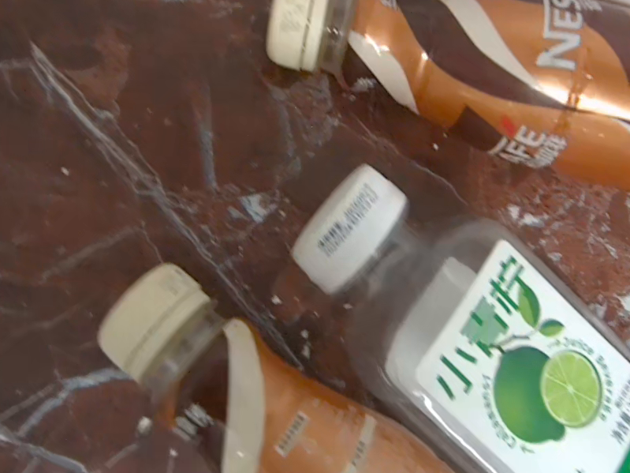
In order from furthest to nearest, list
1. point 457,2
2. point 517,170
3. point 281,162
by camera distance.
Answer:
point 517,170, point 281,162, point 457,2

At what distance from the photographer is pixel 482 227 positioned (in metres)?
0.17

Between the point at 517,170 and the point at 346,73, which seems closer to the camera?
the point at 346,73

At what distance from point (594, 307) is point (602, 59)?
0.10 m

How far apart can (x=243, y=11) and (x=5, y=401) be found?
5.93 inches

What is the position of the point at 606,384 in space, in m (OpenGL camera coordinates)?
(0.097, -0.045, -0.175)

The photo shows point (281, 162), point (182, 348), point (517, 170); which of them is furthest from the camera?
point (517, 170)

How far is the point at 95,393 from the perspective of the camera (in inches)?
6.97

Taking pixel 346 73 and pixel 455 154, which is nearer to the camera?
pixel 346 73

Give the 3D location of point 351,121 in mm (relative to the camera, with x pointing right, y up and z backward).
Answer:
(15, 43, -209)

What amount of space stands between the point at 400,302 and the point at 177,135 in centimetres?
9.7

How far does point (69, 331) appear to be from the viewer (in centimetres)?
17.7

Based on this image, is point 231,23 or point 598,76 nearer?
point 598,76

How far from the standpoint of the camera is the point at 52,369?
0.17 m

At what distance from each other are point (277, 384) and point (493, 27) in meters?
0.13

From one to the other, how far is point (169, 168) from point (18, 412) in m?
0.09

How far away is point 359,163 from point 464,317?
2.86 inches

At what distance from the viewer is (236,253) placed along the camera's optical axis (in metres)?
0.19

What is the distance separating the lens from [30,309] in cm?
17.5

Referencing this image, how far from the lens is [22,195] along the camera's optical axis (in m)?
0.18

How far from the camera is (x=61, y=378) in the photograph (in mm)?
175

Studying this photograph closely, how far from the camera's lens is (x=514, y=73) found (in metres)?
0.17

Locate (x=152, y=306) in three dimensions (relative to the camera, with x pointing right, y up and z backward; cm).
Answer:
(-4.6, -1.9, -15.4)
